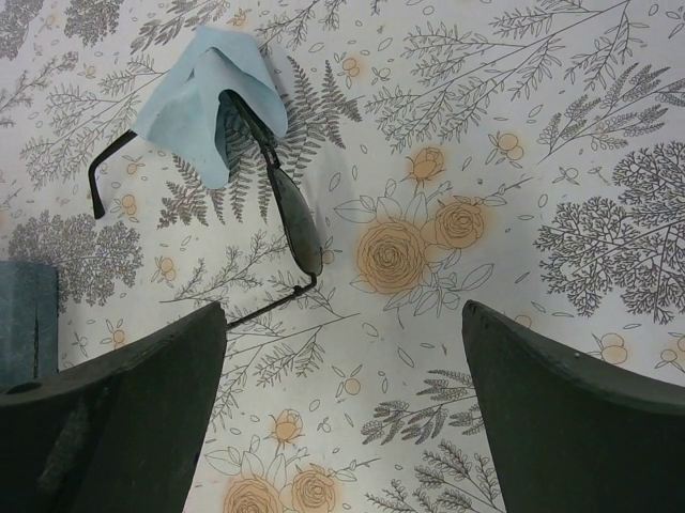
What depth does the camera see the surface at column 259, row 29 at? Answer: Roughly 0.284 meters.
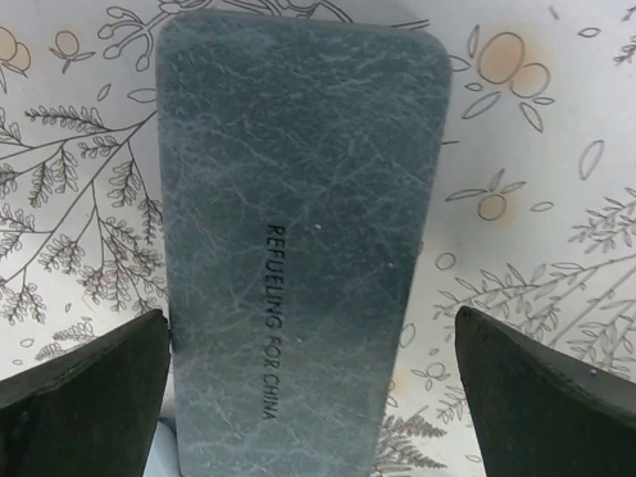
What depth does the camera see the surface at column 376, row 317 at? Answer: Roughly 0.132 meters.
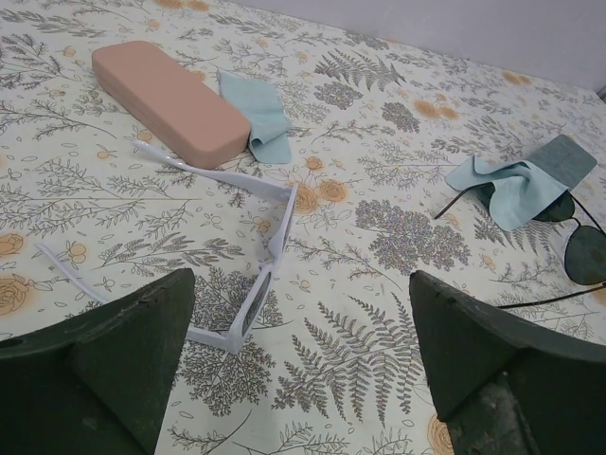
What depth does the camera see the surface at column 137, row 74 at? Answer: Roughly 0.350 meters.
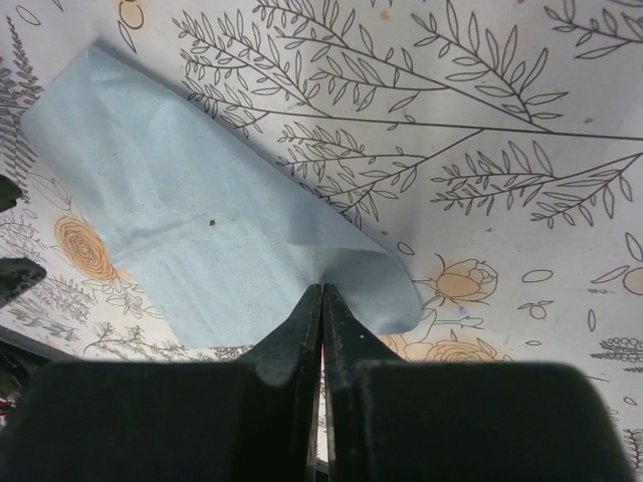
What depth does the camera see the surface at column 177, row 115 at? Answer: Roughly 0.130 meters.
